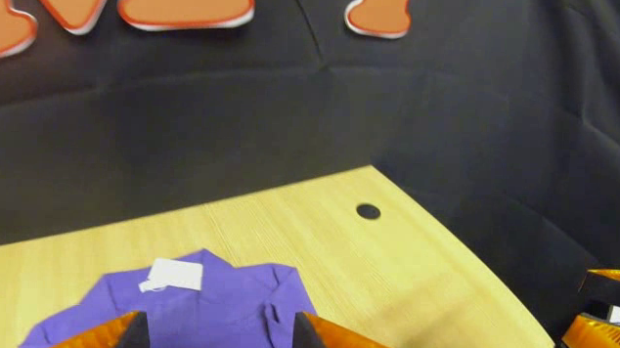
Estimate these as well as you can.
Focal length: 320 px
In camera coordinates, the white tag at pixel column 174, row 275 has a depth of 44.5 centimeters.
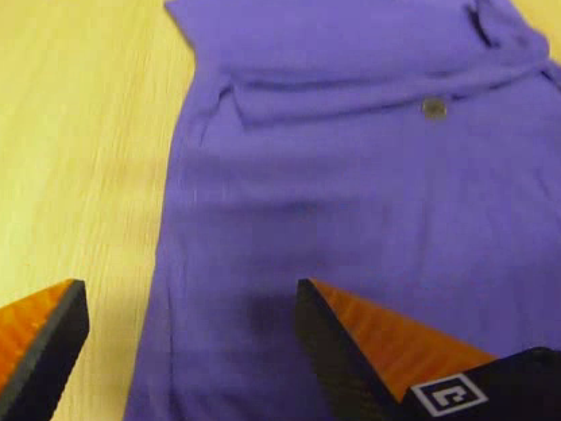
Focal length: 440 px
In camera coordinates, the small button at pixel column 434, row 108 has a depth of 36.2 centimeters.
